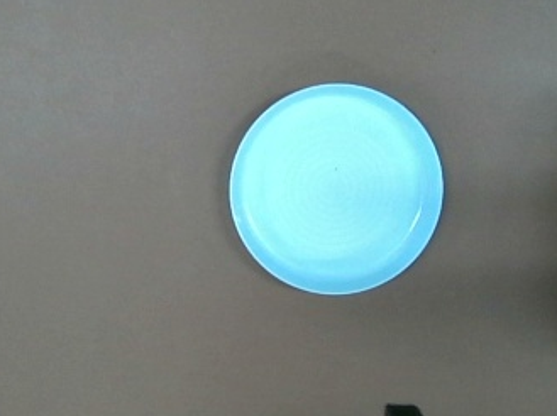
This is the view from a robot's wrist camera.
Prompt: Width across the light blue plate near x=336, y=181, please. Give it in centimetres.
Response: 18.6 centimetres

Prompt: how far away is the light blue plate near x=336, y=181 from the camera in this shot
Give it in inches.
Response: Close to 23.2 inches.

